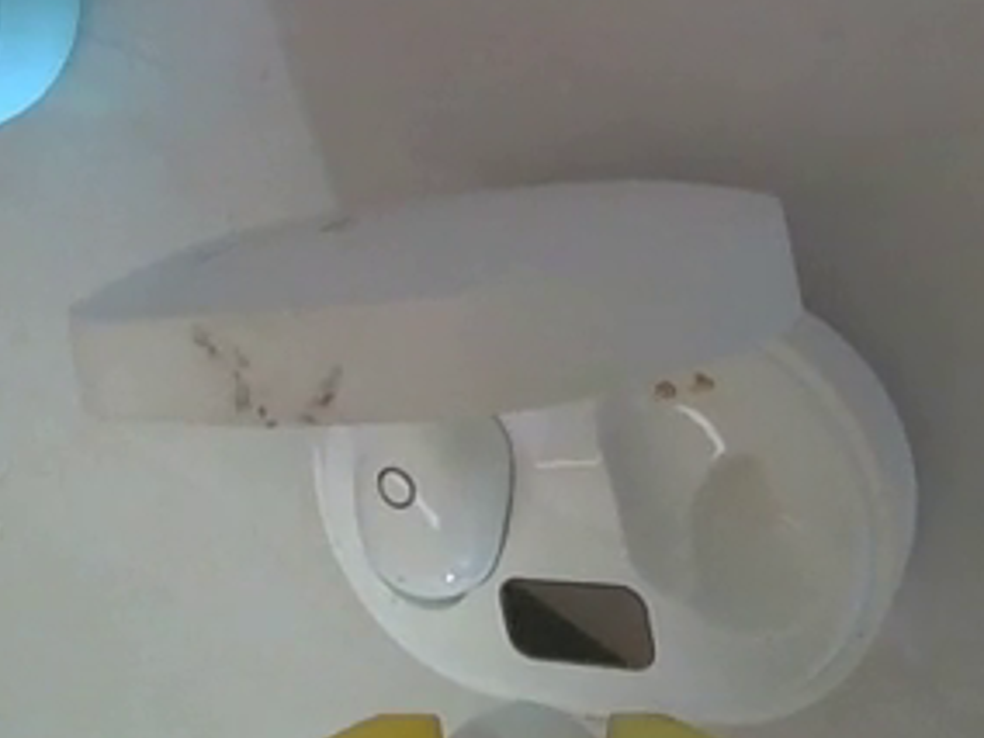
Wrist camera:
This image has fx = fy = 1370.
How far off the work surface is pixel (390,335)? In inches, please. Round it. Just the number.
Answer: 2
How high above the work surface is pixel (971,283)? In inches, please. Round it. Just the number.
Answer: 0
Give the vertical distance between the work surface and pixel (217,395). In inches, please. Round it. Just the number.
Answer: 2
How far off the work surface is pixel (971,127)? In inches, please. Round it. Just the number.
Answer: 0
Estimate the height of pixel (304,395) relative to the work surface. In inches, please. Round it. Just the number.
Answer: 2
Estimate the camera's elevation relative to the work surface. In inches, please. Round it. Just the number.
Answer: 5
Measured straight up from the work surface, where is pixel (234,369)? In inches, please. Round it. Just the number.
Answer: 2
